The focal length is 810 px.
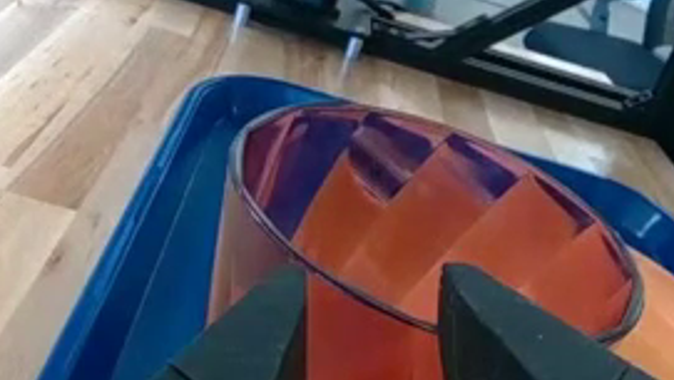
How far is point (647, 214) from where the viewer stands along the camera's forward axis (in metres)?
0.584

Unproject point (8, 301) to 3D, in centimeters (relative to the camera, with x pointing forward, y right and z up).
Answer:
(34.2, -14.1, -4.8)

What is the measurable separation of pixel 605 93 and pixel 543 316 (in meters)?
0.788

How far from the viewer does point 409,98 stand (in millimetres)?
700

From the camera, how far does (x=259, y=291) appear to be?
9.5cm

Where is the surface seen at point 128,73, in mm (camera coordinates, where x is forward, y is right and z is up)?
(575, -151, 85)

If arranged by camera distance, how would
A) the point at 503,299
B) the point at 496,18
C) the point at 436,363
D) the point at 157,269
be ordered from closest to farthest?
the point at 503,299
the point at 436,363
the point at 157,269
the point at 496,18

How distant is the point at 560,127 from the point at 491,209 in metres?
0.578

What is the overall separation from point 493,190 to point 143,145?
0.329 m

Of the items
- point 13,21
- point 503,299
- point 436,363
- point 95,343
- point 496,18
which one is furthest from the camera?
point 496,18

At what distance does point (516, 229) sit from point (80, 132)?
0.347 meters

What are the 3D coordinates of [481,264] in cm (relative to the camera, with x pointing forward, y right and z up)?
(20.5, 3.6, -1.9)

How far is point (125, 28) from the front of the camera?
2.108ft

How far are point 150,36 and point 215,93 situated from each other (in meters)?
0.130

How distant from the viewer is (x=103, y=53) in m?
0.587

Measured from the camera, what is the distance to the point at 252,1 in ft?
2.401

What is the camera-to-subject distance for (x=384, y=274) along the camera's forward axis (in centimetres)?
21.3

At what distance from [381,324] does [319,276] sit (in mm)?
14

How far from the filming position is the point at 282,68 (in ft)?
2.192

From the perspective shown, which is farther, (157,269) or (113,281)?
(157,269)

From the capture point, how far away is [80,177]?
0.440 metres

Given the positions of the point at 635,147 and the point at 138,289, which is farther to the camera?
the point at 635,147

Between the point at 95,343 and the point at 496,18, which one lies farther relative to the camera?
the point at 496,18
